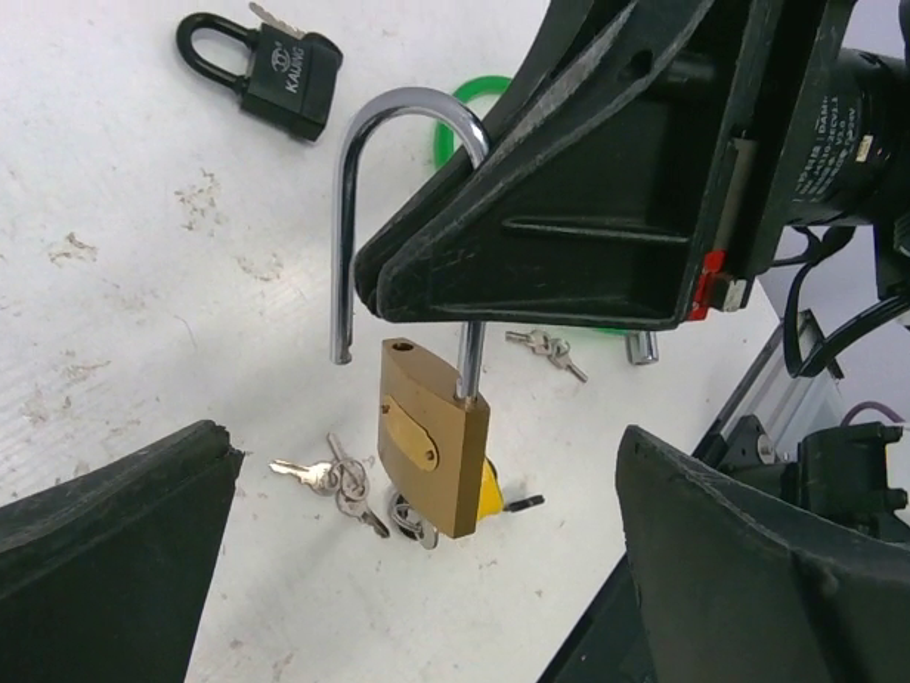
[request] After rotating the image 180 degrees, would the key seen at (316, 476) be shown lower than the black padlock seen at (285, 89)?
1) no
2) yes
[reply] 1)
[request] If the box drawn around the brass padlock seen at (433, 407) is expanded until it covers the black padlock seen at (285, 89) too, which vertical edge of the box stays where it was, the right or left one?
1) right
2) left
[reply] 1)
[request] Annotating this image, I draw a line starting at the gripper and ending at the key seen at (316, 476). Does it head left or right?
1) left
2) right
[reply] 1)
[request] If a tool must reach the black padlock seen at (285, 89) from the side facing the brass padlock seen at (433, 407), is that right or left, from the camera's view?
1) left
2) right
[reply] 2)
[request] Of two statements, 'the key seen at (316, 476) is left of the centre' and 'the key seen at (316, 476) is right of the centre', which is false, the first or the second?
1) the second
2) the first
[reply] 1)
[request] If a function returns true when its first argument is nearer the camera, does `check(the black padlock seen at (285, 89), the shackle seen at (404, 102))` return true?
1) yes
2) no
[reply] 2)
